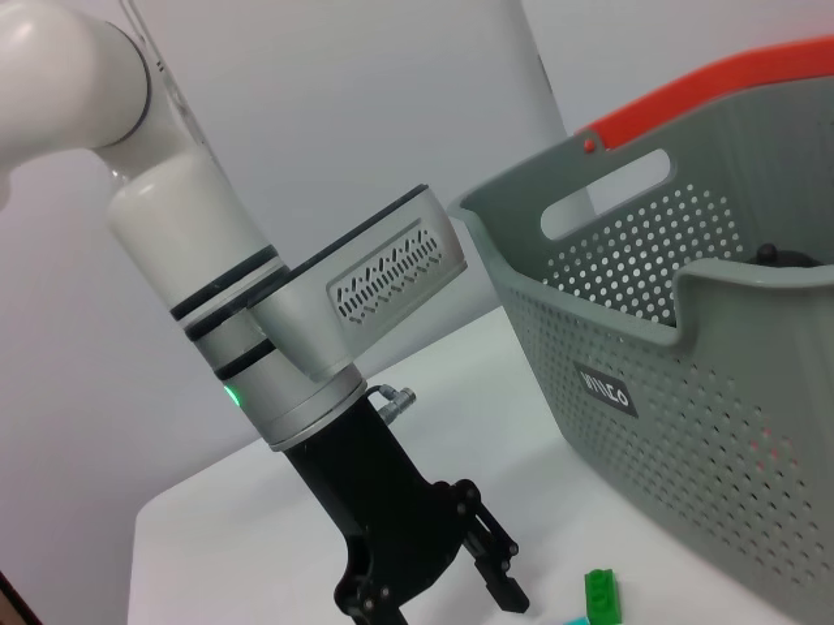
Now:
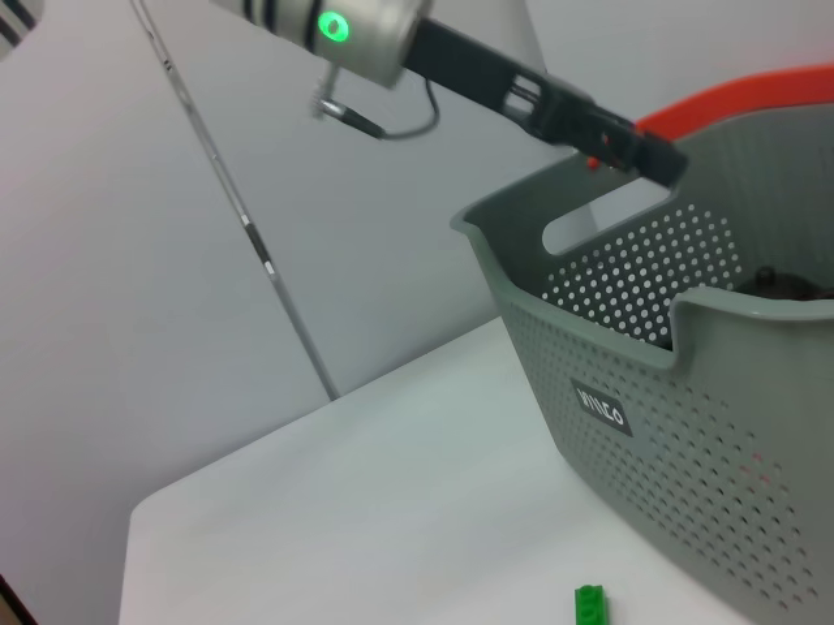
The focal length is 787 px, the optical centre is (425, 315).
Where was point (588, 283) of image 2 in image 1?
[588, 267]
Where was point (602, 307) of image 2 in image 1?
[603, 291]
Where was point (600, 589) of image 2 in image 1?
[610, 573]
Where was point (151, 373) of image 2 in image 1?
[153, 373]
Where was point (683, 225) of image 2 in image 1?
[682, 206]
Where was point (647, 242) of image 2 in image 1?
[646, 224]
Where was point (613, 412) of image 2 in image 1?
[617, 393]
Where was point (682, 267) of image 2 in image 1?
[682, 248]
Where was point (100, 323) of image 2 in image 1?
[100, 325]
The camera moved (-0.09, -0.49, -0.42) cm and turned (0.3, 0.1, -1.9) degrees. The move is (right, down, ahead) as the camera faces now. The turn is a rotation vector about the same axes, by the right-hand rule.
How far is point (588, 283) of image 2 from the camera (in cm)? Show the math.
In image 1: (588, 267)
Lens distortion: small
Corrected for the turn = (588, 267) rotated by (-0.3, -0.1, 1.9) degrees = (588, 277)
Shift in y = 277 - 283 = -6 px, too small to triangulate
Estimated depth ≈ 59.1 cm
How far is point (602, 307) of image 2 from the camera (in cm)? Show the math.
In image 1: (603, 291)
Lens distortion: small
Corrected for the turn = (603, 291) rotated by (-0.3, -0.1, 1.9) degrees = (602, 301)
Shift in y = 301 - 307 = -6 px, too small to triangulate
Estimated depth ≈ 60.0 cm
